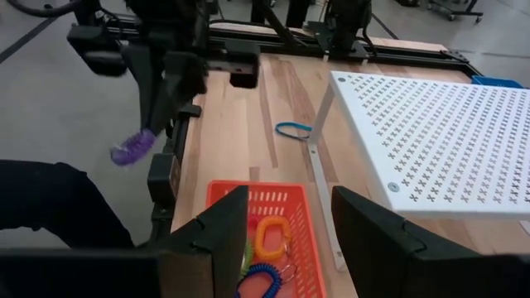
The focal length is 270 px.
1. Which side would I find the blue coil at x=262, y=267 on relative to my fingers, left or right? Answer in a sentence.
The side of the gripper that the blue coil at x=262, y=267 is on is the left.
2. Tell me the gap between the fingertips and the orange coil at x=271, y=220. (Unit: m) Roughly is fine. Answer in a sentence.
Measured at the fingertips, my distance to the orange coil at x=271, y=220 is 0.23 meters.
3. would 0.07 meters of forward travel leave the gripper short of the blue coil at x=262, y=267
yes
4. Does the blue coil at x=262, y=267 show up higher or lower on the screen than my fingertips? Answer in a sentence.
In the shot, the blue coil at x=262, y=267 appears lower than the fingertips.
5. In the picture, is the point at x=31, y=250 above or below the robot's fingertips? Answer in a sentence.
The point at x=31, y=250 appears below the robot's fingertips in the picture.
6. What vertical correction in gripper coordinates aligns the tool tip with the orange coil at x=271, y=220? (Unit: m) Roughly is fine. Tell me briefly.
It's 0.14 meters down in the gripper's frame.
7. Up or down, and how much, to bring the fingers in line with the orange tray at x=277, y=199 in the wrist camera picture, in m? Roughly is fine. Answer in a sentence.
To line the gripper up with the orange tray at x=277, y=199 in its own frame, it must move 0.11 meters down.
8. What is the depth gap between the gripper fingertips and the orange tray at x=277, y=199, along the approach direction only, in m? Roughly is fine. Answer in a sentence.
Along where the gripper points, the separation between its tips and the orange tray at x=277, y=199 is 0.19 meters.
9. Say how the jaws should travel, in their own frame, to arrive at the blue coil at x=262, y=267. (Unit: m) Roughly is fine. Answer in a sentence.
The gripper should go 0.01 meters left, 0.16 meters down and 0.13 meters forward.
